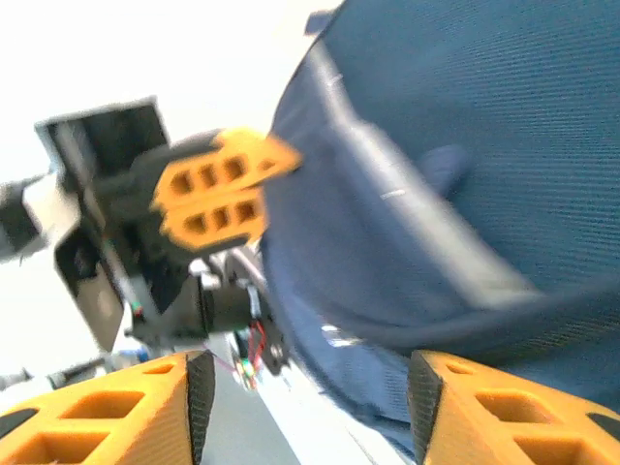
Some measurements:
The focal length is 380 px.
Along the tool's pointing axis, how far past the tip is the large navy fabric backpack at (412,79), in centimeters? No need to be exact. Approx. 7 centimeters.
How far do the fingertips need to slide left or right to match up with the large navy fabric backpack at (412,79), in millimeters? 34 millimeters right or so.
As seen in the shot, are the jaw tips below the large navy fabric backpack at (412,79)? Yes.
